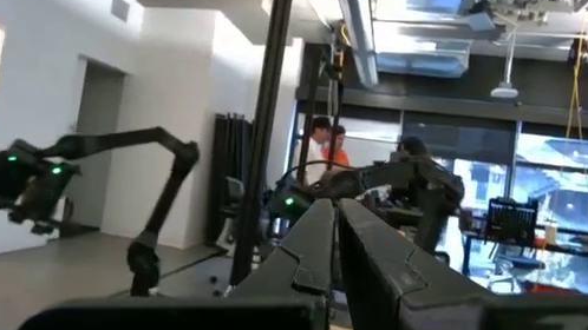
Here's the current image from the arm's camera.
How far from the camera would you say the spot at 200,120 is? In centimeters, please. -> Approximately 441.2 centimeters.
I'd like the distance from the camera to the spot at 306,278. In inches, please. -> Depth: 2.5 inches.
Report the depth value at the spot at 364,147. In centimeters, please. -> It's about 481.6 centimeters away.
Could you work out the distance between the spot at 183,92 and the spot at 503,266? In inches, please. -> It's about 155.3 inches.
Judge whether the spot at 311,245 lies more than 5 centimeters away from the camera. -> Yes
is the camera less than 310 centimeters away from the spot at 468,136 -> No
